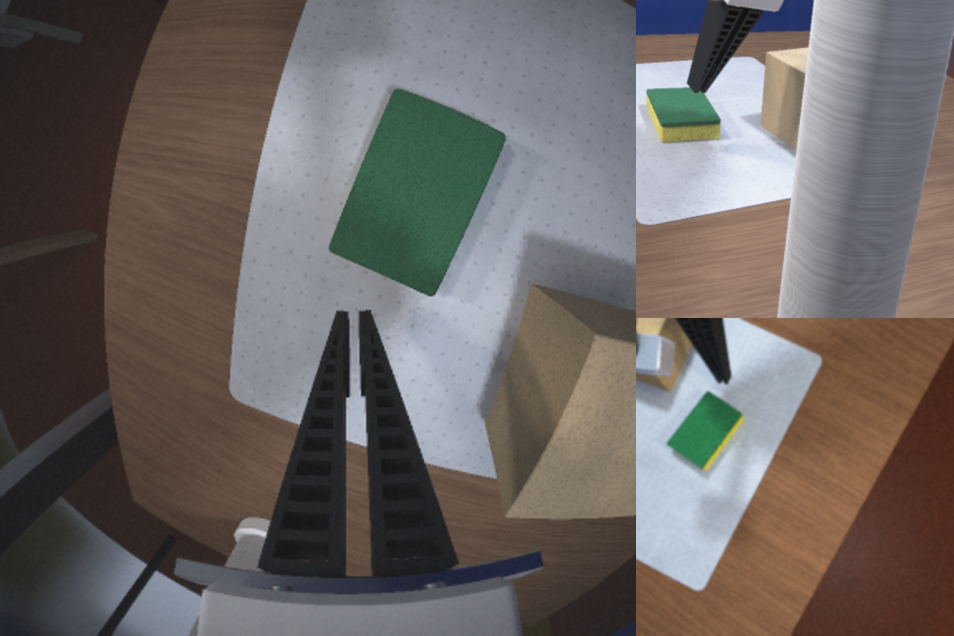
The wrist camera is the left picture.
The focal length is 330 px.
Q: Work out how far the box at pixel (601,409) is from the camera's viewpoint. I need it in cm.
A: 10.8 cm
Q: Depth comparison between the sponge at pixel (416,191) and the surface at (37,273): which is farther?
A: The surface at (37,273)
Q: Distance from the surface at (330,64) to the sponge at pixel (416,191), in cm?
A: 11.4 cm
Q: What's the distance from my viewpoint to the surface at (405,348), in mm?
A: 229 mm
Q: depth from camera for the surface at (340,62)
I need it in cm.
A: 17.7 cm
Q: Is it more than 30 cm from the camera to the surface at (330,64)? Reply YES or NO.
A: NO
